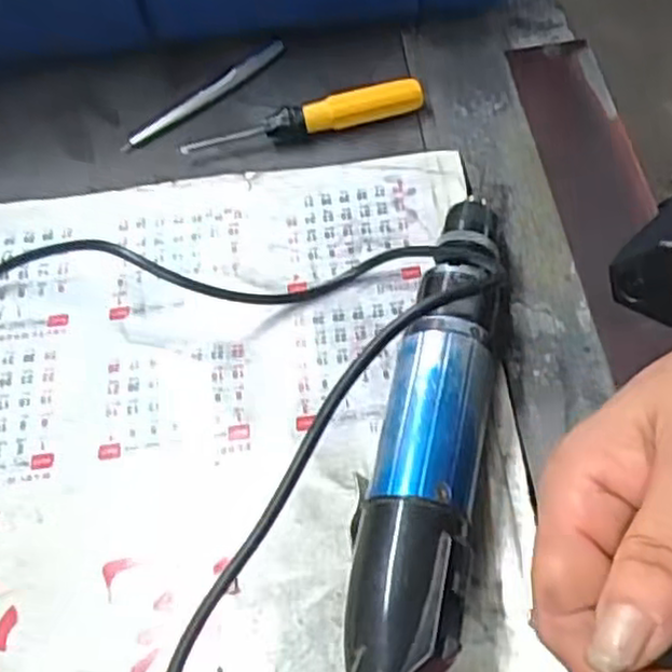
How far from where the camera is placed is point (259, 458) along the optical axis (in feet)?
1.059

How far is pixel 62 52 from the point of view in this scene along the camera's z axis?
477mm

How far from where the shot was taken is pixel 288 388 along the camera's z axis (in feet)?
1.117

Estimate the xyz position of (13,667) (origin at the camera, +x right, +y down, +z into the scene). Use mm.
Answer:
(-116, 122, 291)

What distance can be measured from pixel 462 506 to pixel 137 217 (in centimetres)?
23.2

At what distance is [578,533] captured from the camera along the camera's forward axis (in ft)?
0.611

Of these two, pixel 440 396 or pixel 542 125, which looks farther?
pixel 542 125

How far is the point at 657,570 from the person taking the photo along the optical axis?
0.166 m

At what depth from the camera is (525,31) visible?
17.94 inches

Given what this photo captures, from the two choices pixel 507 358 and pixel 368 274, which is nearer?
pixel 507 358

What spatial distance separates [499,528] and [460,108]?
24.2cm

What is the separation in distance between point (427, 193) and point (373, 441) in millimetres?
135

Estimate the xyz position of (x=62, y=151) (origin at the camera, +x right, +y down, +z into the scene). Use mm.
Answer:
(-141, -95, 446)

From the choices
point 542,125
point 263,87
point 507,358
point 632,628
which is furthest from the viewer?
point 263,87

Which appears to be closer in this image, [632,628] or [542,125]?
[632,628]

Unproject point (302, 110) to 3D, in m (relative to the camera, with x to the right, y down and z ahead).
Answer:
(-0.015, -0.114, 0.416)

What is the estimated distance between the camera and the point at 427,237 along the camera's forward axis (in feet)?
1.231

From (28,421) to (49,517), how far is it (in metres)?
0.048

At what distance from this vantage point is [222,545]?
0.999 ft

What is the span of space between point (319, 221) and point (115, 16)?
6.66 inches

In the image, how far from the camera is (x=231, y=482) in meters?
0.320

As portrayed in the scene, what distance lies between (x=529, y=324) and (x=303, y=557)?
143 millimetres

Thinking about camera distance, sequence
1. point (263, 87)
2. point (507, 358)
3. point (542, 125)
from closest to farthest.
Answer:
point (507, 358), point (542, 125), point (263, 87)
